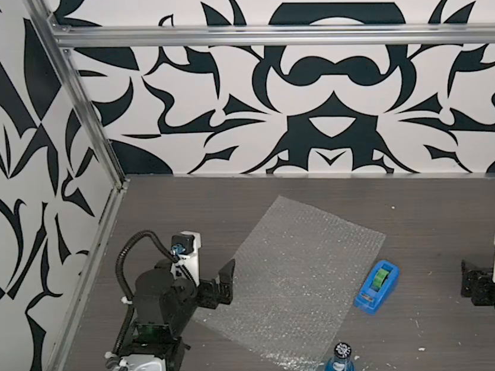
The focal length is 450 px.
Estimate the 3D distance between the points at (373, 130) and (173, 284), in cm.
69.6
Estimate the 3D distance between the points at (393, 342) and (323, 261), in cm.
24.5
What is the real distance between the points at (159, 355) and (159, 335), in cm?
4.1
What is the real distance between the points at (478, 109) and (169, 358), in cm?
91.8
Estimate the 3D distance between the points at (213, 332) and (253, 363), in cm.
11.2
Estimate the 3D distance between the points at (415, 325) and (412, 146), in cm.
48.9
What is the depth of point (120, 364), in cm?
56.7
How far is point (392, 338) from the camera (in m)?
0.937
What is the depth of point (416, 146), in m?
1.199
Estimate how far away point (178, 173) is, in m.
1.268
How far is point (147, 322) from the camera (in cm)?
66.6
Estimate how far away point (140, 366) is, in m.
0.595
